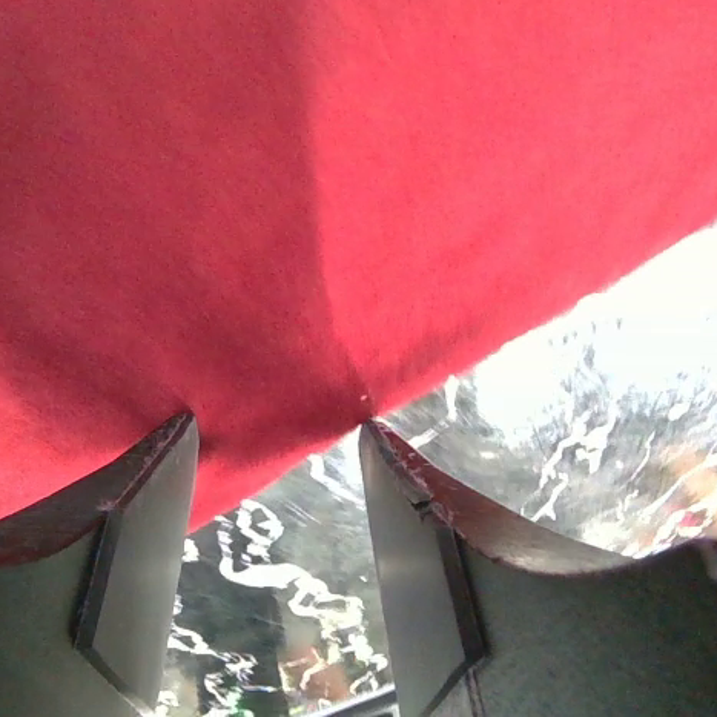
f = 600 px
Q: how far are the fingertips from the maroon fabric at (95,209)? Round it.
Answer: 3 inches
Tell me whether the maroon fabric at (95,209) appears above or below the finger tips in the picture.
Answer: above
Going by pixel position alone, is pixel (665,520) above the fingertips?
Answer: no
